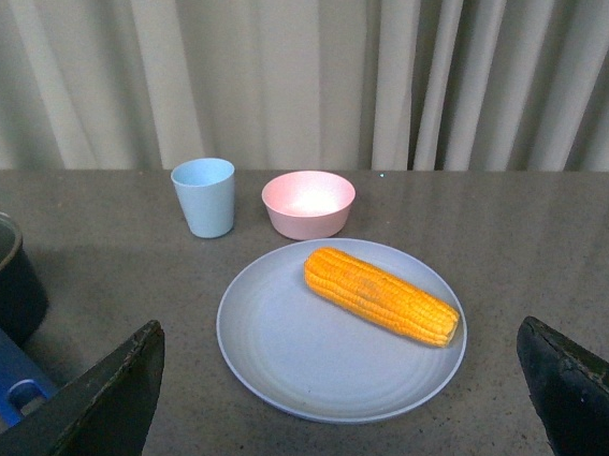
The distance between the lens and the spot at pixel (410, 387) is 347 mm.
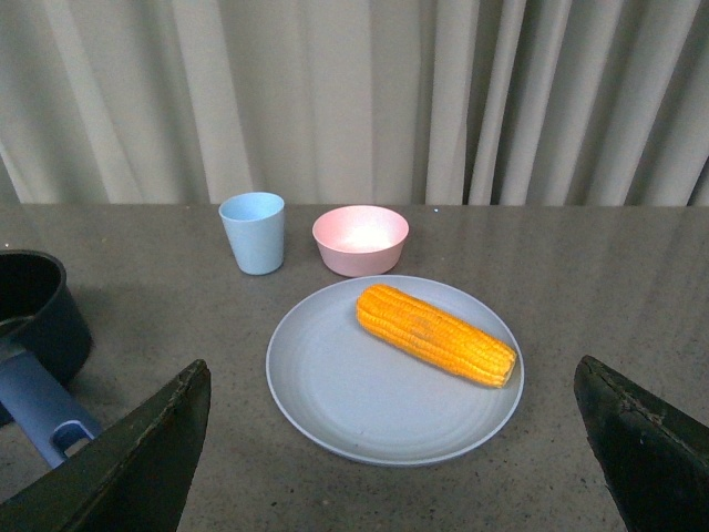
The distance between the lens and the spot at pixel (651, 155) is 675 mm.
